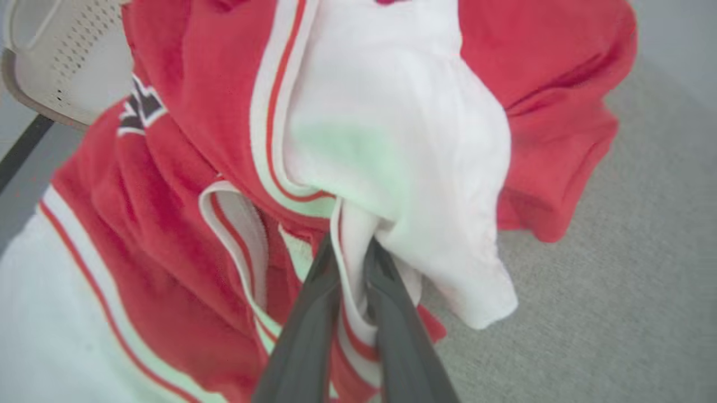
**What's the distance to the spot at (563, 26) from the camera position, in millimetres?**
Around 115 mm.

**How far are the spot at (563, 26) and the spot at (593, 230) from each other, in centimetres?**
approx 10.7 cm

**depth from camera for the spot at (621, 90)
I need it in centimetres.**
Close to 17.9 cm.

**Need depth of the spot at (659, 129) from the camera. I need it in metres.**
It's about 0.176 m away.

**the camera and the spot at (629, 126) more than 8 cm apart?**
yep

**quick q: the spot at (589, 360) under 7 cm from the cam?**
nope

